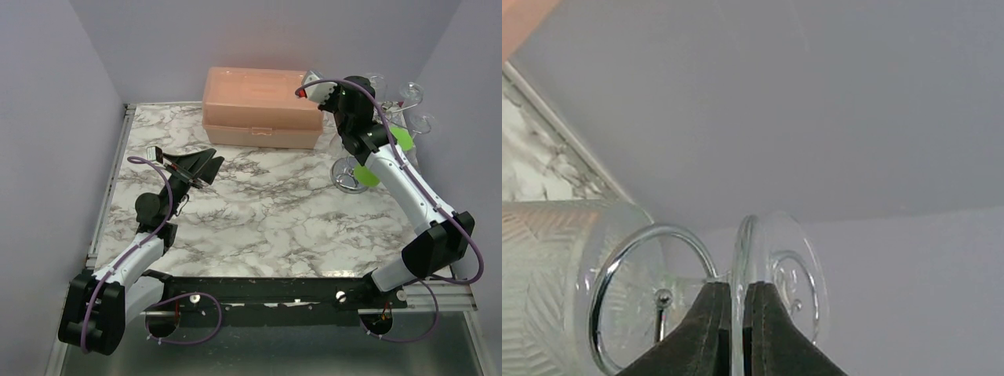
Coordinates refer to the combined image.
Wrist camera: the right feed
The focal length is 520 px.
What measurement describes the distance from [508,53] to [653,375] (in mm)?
244

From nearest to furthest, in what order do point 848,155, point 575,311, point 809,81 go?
point 575,311 → point 809,81 → point 848,155

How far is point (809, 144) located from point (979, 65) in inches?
7.19

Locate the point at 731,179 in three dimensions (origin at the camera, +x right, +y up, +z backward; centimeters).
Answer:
(-2.6, 1.0, -62.4)

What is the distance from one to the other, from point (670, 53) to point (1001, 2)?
28.2 cm

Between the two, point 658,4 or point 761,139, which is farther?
point 761,139

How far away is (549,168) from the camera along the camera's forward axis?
56.9 centimetres

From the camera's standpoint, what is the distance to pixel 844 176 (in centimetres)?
57.9

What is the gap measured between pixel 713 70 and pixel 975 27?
0.231 metres

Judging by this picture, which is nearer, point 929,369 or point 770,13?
point 770,13

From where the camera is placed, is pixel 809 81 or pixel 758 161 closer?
pixel 809 81

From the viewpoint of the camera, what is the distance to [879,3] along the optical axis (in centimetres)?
41.3

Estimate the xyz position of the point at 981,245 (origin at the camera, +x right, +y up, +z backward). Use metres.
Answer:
(0.246, -0.063, -0.550)

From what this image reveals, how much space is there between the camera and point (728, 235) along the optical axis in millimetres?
707

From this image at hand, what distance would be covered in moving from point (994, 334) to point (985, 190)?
0.505 feet

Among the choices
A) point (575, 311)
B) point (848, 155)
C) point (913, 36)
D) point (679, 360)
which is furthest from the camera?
point (848, 155)

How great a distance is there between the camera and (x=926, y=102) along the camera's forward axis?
1.571ft

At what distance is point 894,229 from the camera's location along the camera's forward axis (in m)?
0.607

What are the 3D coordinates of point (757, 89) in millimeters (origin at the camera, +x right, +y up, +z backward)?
(5, 94, -505)

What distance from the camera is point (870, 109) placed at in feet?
1.635

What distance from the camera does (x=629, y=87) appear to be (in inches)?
21.13

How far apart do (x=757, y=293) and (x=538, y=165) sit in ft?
1.597

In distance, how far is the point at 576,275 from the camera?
14.5cm
